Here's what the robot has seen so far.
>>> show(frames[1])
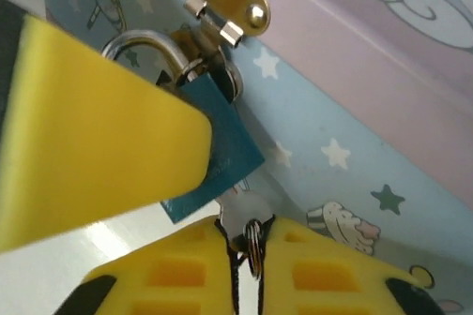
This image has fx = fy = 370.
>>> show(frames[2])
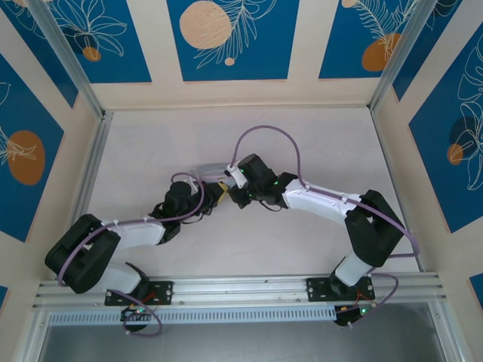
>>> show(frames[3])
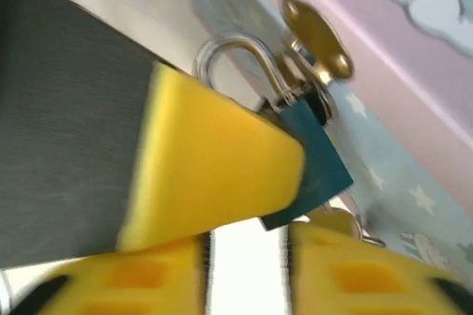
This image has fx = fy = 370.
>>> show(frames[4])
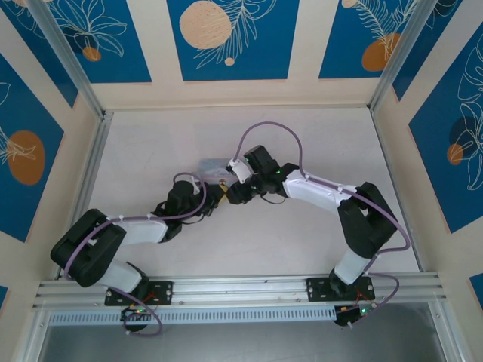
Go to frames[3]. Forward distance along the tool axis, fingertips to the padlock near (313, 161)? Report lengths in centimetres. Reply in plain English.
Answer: The forward offset of the padlock near (313, 161) from the gripper's fingertips along the approach axis is 1.0 centimeters.
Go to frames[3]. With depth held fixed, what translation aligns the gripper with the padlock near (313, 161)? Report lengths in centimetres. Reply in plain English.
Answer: Before approaching the padlock near (313, 161), the arm must first move 1.7 centimeters to the right and 1.6 centimeters up.
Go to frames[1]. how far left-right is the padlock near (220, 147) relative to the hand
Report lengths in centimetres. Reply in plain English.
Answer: The lateral move that lines the hand up with the padlock near (220, 147) is 0.7 centimeters to the left.
